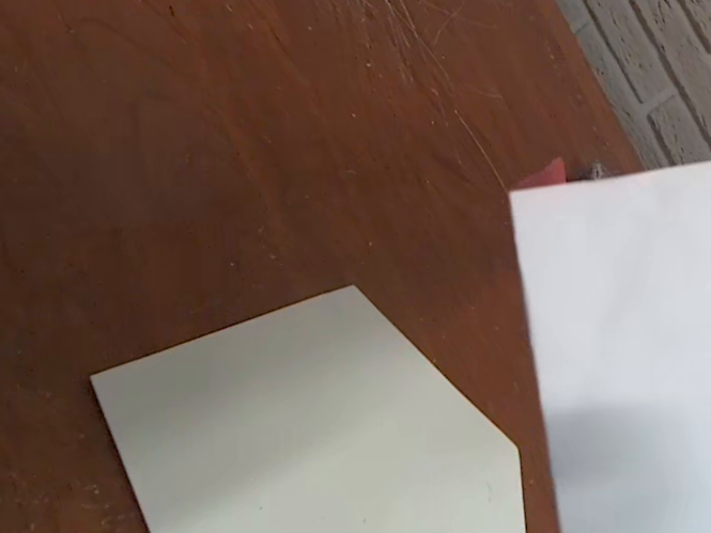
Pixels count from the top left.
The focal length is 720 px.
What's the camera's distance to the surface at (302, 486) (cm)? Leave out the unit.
33.4
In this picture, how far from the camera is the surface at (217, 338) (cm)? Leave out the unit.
34.1
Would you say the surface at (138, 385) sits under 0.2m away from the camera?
no
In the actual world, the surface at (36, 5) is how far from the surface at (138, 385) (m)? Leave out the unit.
0.165
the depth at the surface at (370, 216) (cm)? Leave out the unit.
42.0
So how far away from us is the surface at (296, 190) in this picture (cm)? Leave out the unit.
39.7
